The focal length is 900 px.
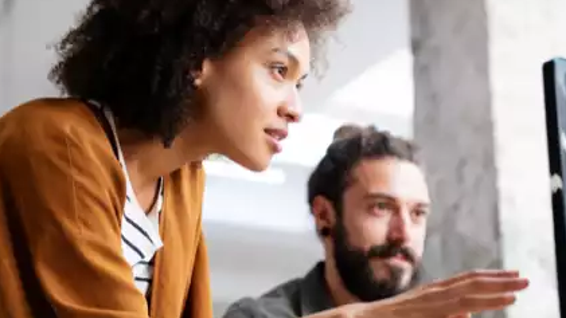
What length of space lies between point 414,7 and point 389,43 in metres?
0.80

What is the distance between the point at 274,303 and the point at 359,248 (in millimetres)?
157

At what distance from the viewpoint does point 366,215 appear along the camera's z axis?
1414mm

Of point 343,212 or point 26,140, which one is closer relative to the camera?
point 26,140

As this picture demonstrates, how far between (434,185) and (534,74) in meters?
0.28

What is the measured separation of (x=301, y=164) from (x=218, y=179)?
392mm

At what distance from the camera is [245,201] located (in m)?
4.33

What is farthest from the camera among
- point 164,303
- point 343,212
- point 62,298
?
point 343,212

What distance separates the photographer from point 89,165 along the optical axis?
2.54ft

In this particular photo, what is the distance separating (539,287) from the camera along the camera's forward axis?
155 cm

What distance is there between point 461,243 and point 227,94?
2.84 feet

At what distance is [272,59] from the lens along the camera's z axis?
90 centimetres

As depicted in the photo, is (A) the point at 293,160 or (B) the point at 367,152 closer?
(B) the point at 367,152

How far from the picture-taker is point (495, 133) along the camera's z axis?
1.61 meters

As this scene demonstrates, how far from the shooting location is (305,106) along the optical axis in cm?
326

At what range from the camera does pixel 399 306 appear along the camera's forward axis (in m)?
0.72

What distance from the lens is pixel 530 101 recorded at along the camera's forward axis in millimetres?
1661

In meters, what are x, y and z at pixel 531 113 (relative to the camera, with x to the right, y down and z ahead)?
(0.45, -0.08, 1.65)

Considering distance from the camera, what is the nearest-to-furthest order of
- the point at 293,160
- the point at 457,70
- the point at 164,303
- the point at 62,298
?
the point at 62,298, the point at 164,303, the point at 457,70, the point at 293,160

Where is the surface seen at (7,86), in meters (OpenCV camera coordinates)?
(-0.92, -0.24, 3.01)

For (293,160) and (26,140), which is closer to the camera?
(26,140)

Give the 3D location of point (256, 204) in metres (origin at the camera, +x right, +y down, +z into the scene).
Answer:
(-0.13, 0.22, 4.36)

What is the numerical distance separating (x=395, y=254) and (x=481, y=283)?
704mm
